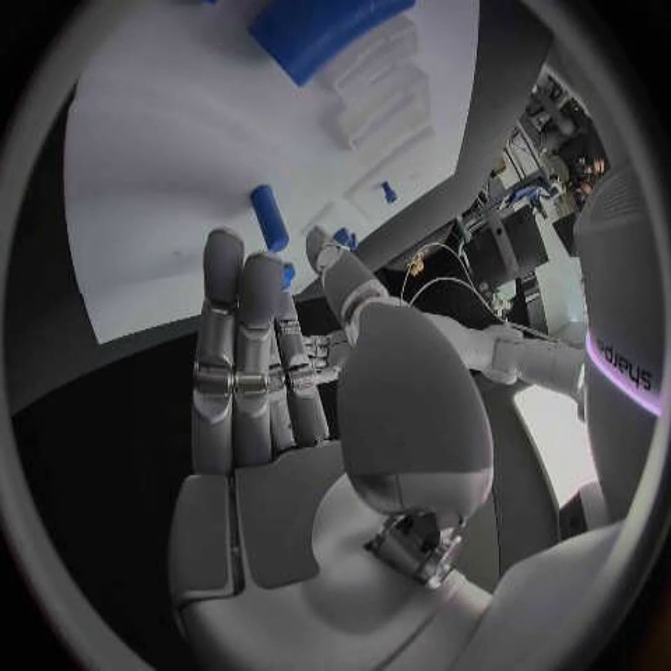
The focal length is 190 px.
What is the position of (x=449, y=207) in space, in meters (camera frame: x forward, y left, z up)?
(0.419, -0.331, 0.283)

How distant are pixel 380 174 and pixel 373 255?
36.1 cm

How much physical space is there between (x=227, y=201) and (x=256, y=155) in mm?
35

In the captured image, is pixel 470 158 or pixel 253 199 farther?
pixel 470 158

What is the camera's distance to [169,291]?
14.6cm

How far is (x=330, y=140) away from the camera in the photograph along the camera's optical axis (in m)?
0.111

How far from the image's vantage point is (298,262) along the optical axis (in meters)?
0.290

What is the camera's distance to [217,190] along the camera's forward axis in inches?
3.81

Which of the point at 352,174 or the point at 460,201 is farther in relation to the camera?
the point at 460,201

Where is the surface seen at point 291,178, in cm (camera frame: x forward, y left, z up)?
(12.8, 3.0, 9.8)

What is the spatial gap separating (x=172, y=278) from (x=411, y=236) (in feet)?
1.990

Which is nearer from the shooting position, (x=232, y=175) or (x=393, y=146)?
(x=232, y=175)

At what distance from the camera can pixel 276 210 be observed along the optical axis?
0.111 m

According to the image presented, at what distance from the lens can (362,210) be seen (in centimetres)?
23.6

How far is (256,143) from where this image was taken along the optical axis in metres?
0.085

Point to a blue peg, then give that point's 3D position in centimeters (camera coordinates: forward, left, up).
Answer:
(269,215), at (10.8, 3.9, 6.1)

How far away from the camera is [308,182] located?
14.2 cm

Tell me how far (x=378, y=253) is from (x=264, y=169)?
467 millimetres
